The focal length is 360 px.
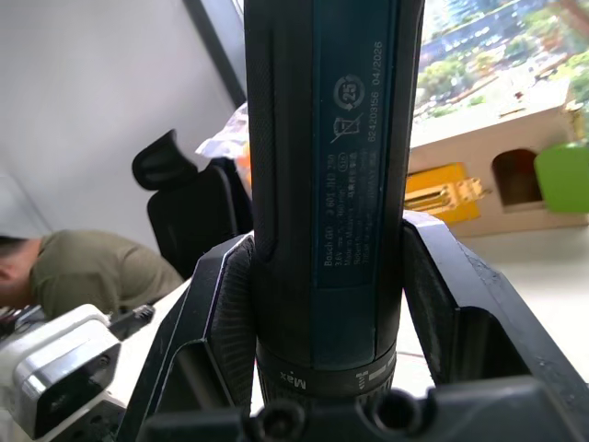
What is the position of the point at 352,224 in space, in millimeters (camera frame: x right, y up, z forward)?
(12, -1, 72)

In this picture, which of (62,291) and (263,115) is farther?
(62,291)

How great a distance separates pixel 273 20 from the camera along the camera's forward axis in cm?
6.2

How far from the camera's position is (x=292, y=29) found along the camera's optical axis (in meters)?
0.06

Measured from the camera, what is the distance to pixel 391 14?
6.2 centimetres

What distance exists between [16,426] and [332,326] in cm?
15.6

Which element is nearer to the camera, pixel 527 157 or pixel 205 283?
pixel 205 283

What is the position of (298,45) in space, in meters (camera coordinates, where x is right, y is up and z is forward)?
(0.001, 0.030, 0.062)

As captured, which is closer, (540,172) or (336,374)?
(336,374)

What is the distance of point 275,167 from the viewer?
7.0 centimetres

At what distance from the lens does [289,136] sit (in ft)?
0.22

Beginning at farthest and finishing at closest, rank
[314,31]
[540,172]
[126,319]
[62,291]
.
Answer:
[62,291]
[540,172]
[126,319]
[314,31]

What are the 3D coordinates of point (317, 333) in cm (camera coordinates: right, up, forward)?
(0.5, -2.5, 7.9)

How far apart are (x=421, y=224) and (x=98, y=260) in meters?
1.00

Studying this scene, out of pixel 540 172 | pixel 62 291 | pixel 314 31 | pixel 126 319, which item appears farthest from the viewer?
pixel 62 291

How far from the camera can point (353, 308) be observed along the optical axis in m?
0.08

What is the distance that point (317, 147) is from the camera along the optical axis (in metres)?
0.07

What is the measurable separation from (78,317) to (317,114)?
0.508ft

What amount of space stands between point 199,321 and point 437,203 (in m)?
0.35

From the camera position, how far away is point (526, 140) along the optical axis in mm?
309

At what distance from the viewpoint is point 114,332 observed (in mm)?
178

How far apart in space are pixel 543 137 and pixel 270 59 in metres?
0.32
